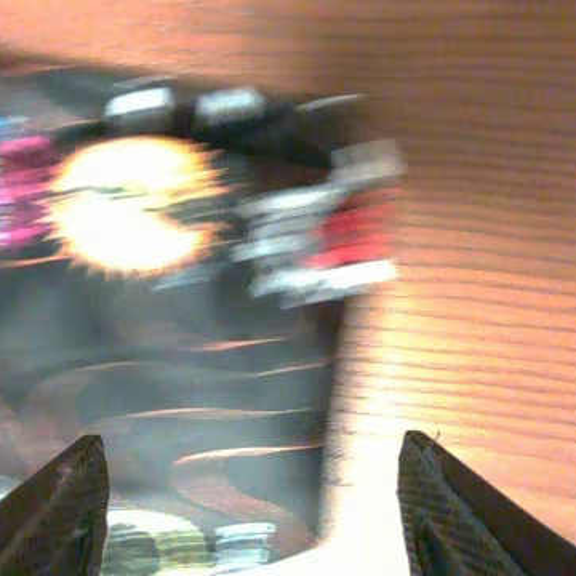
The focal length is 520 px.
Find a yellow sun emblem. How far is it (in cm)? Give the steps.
Pixel: (128, 176)
Endpoints: (128, 276), (144, 136)
Size in pixels = √((144 − 128)² + (276 − 136)²) = 141 px
True size ≈ 4.2 cm
Depth = focal length × true size ÷ size in pixels = 520 × 4.2 ÷ 141 = 15.5 cm
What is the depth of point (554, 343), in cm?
16.0
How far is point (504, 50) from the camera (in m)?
0.143
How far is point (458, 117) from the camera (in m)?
0.148
